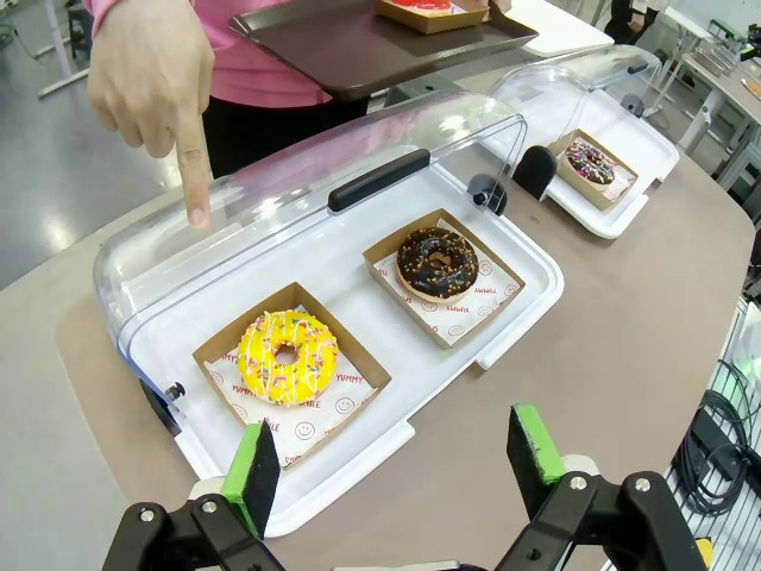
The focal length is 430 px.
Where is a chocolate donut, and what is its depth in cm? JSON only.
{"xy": [436, 262], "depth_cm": 48.1}
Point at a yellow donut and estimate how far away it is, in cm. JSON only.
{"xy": [297, 383], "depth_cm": 37.6}
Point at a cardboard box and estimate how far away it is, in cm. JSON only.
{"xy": [447, 23], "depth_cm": 52.5}
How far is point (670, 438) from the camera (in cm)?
42.8
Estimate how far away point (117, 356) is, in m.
0.404
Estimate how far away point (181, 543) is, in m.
0.084
